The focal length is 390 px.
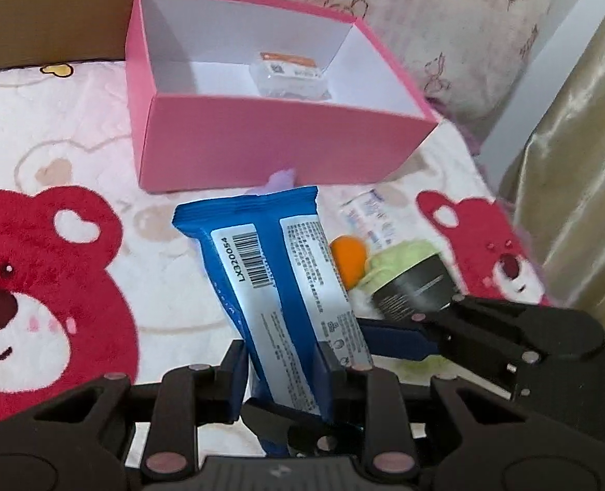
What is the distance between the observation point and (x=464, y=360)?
16.0 cm

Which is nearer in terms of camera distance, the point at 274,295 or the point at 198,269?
the point at 274,295

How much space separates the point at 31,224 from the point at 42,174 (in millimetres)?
51

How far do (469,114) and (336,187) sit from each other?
1.415ft

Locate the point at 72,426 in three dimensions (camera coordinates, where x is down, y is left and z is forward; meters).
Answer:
(0.037, 0.046, 0.062)

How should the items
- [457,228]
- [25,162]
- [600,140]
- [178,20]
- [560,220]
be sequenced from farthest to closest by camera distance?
[560,220] > [600,140] > [457,228] > [178,20] > [25,162]

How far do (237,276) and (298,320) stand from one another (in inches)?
1.25

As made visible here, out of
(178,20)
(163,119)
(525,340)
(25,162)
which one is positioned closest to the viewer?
(525,340)

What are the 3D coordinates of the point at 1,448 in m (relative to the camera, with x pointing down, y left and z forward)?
(0.038, 0.057, 0.049)

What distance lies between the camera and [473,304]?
7.13 inches

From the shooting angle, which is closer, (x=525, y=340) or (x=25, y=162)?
(x=525, y=340)

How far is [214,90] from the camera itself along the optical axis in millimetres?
415

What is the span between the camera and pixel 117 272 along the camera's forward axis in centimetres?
27.5

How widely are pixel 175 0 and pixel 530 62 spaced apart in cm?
93.7

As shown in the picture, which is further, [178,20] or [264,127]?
[178,20]

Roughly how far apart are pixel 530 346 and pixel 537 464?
4.18 inches

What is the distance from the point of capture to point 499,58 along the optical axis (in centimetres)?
57.6

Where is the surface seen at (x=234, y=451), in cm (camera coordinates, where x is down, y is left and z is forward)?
(14.4, 4.6, 24.0)

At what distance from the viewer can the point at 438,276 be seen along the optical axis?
31.5 centimetres

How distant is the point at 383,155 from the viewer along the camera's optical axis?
396 mm

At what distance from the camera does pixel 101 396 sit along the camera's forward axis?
0.266ft

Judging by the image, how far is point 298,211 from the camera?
18.6 cm

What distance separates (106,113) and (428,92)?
1.641 feet
